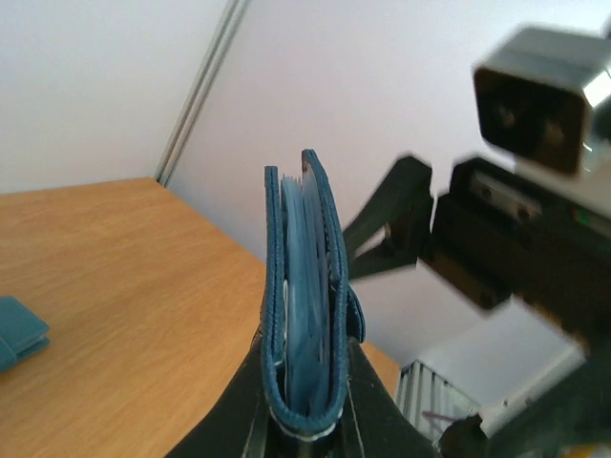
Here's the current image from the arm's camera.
Question: What's the length of the vector from the spot at (236, 355) to the spot at (254, 45) in cm? Format: JSON
Answer: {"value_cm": 60.5}

Question: How far are the spot at (66, 124) and the spot at (305, 197) from each other in cm? Format: JSON
Answer: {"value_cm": 66.2}

Question: quick q: the spot at (66, 124) under 100 centimeters from the cam? Format: JSON
Answer: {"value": true}

Question: How much distance separates the camera from the spot at (254, 45) in cm? Format: JSON
Answer: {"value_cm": 76.8}

Question: Identify whichever of the spot at (305, 197) and the spot at (252, 282) lies farther from the camera. Format: JSON
Answer: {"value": "spot at (252, 282)"}

Question: Is the spot at (314, 329) farther from the camera than the spot at (383, 295), or is it the other way around? Format: JSON
Answer: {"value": "spot at (383, 295)"}

Question: How far does the camera sit from the spot at (236, 355) in cm? Format: JSON
Answer: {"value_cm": 55.4}

Question: Let me check the distance from the spot at (383, 295) to the spot at (314, 329). I need it in cm. Format: JSON
Answer: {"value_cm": 75.5}

